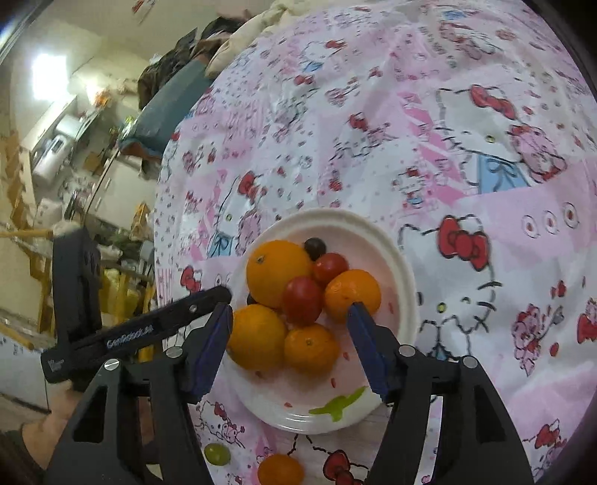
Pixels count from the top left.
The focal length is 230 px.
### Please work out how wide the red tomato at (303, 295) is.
3.1 centimeters

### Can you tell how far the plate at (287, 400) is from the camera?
17.2 centimeters

